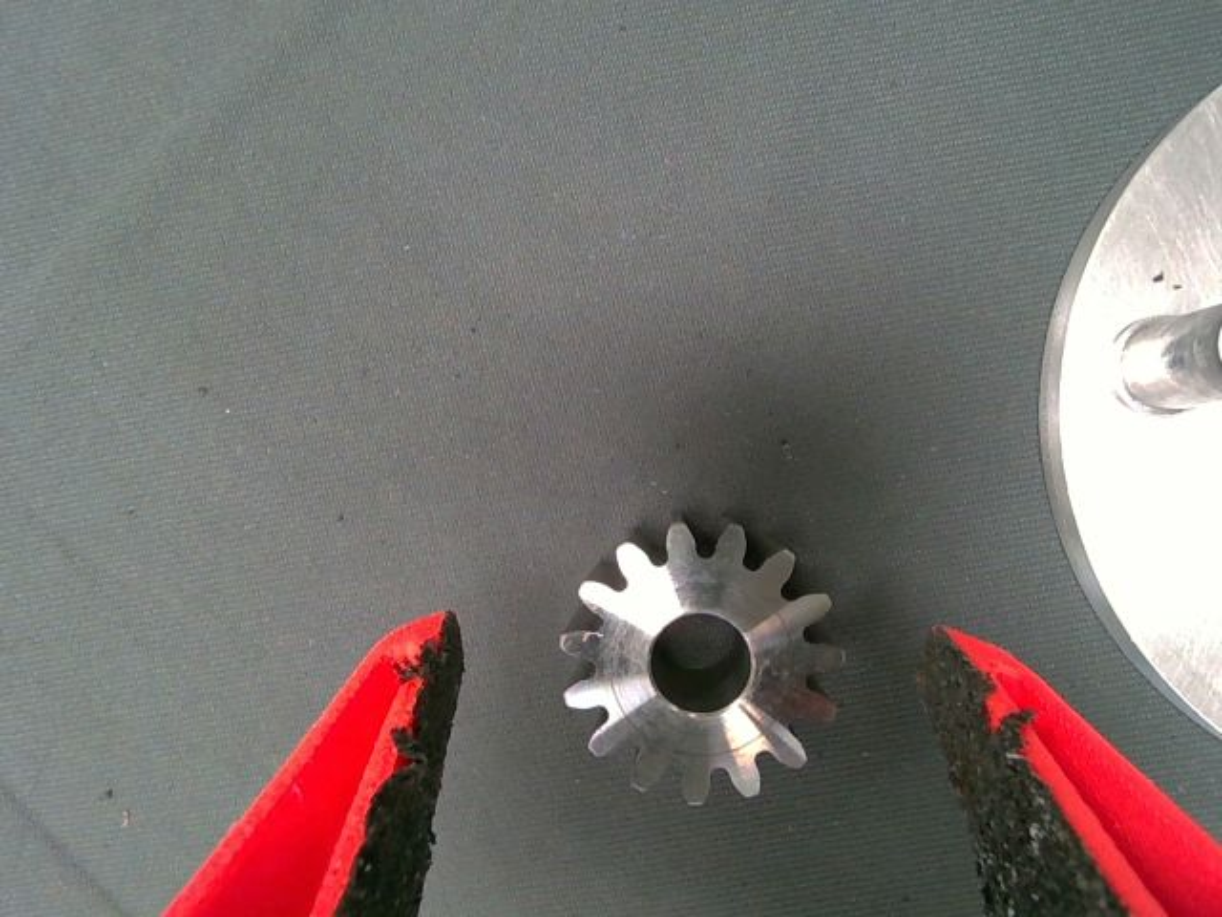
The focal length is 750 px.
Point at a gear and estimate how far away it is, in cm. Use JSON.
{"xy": [701, 658], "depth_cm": 11.3}
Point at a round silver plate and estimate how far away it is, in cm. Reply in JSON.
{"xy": [1135, 476], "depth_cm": 12.1}
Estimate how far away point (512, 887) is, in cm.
13.2
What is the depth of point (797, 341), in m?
0.13
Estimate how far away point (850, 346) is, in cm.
12.9
